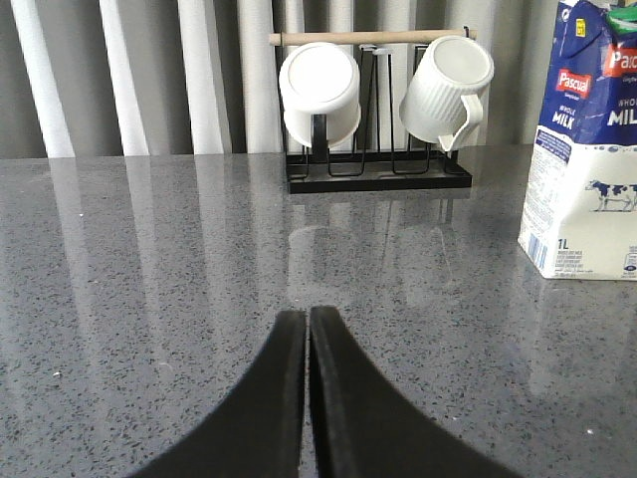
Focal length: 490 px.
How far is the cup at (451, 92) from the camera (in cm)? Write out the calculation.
Physical span: about 8.3 cm
Endpoints: (415, 75), (481, 106)
Span in pixels = sqrt((481 - 415)^2 + (106 - 75)^2) = 73 px
Distance = focal length * physical span / span in pixels = 490 * 8.3 / 73 = 55.7 cm
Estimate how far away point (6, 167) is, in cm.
70.4
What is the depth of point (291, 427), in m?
0.07
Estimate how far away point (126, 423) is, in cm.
25.6
